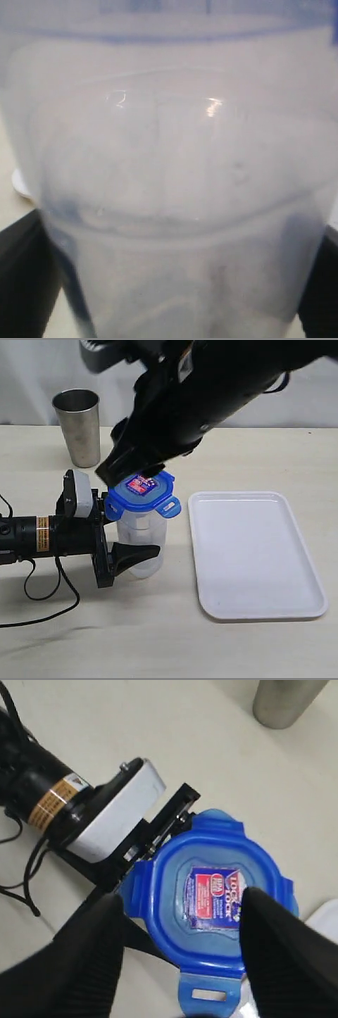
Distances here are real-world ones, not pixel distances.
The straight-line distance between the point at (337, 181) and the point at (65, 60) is 26 cm.
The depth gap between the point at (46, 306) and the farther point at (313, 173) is 15 cm.
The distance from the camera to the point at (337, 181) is 26 cm.
